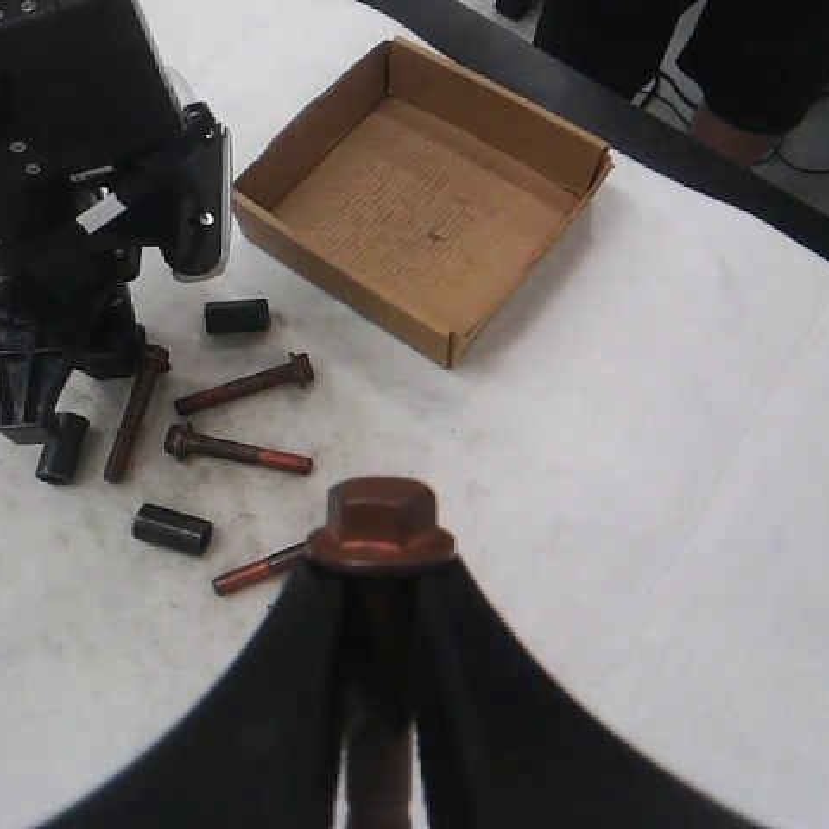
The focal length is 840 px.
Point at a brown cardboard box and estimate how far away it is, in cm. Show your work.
Position in the image: (417, 190)
Edges: (304, 110), (533, 262)
Span in pixels = √((533 − 304)² + (262 − 110)²) = 275 px
Actual span ≈ 16.1 cm
Distance from the camera = focal length × actual span ÷ span in pixels = 840 × 16.1 ÷ 275 = 49.2 cm
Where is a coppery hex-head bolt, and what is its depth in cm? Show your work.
Position in the image: (185, 441)
Edges: (167, 440), (304, 456)
Span in pixels = √((304 − 167)² + (456 − 440)²) = 138 px
Actual span ≈ 7.0 cm
Distance from the camera = focal length × actual span ÷ span in pixels = 840 × 7.0 ÷ 138 = 42.6 cm
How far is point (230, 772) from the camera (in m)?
0.066
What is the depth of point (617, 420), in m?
0.447
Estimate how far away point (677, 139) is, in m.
0.529
